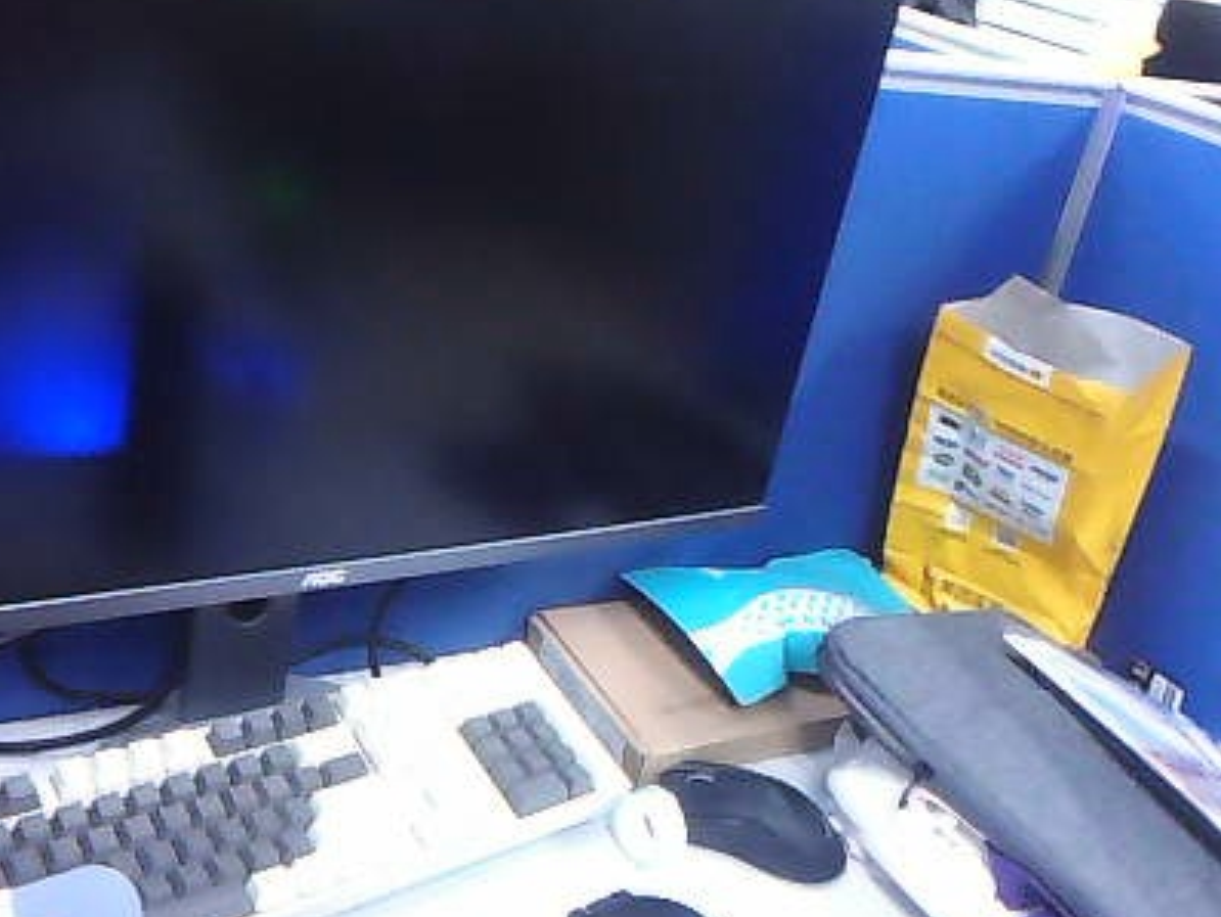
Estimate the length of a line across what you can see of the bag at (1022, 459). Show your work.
Physical span ≈ 17.3 cm
Endpoints: (912, 423), (1139, 498)
Span in pixels = √((1139 − 912)² + (498 − 423)²) = 239 px
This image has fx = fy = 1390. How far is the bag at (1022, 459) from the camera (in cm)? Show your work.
Distance from the camera = focal length × physical span ÷ span in pixels = 1390 × 17.3 ÷ 239 = 100.6 cm
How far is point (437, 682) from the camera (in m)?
0.89
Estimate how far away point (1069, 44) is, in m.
2.59
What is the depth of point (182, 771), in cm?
77.1
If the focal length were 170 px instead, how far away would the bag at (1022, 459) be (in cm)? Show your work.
Distance from the camera = focal length × physical span ÷ span in pixels = 170 × 17.3 ÷ 239 = 12.3 cm
